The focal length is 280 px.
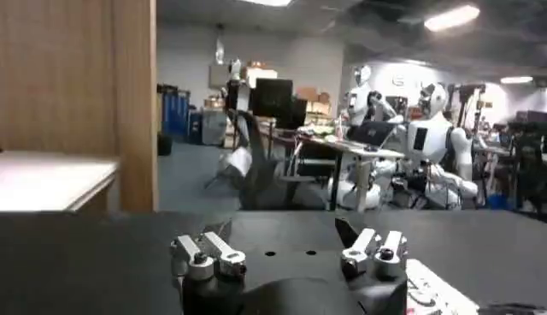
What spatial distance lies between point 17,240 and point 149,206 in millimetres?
619

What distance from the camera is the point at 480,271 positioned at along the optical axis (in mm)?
440

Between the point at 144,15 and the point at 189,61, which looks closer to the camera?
the point at 144,15

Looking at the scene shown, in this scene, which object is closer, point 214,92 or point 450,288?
point 450,288

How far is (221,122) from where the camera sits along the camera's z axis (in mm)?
6018

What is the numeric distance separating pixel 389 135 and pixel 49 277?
1890 millimetres

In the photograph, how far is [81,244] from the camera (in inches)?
17.23

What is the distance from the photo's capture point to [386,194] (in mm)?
3344

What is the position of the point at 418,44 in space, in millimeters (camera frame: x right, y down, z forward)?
(3195, -2471, 6092)

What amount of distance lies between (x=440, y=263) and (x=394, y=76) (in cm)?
667.6

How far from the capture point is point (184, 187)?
3.48 m

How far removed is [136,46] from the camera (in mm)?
977

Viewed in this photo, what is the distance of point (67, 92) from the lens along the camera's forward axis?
116.5cm

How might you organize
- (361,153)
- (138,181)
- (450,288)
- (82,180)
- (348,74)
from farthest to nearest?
(348,74)
(361,153)
(138,181)
(82,180)
(450,288)

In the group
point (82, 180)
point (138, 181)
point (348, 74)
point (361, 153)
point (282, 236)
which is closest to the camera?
point (282, 236)

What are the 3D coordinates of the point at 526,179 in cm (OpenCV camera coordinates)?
(261.4, 22.0, 287.6)

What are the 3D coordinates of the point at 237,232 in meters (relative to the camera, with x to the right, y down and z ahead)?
(-0.063, 0.137, 0.520)

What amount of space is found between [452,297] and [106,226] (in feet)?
1.82

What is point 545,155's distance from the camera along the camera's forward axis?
107.29 inches

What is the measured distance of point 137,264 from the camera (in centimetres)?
39.8

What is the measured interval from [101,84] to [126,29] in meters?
0.30

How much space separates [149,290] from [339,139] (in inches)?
80.26

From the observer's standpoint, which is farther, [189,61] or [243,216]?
[189,61]
